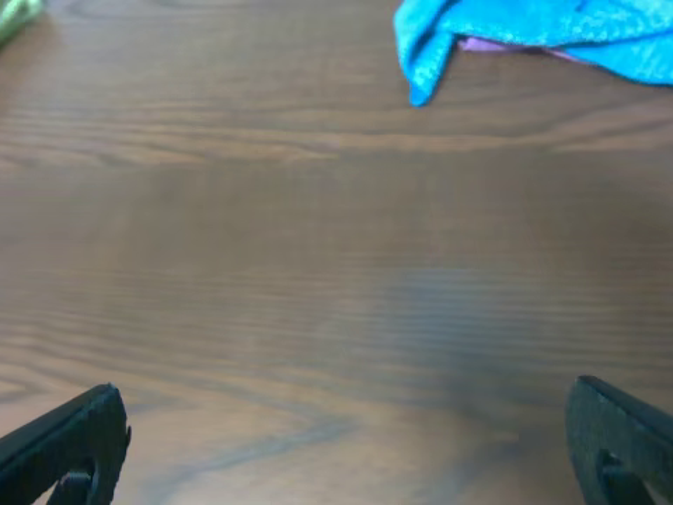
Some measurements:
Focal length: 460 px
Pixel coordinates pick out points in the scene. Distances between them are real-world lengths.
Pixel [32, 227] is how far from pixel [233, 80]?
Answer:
19.9 cm
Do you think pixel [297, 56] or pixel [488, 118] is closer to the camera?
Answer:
Pixel [488, 118]
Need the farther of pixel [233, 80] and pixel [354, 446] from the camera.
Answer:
Pixel [233, 80]
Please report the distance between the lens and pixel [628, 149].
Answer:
28.0 cm
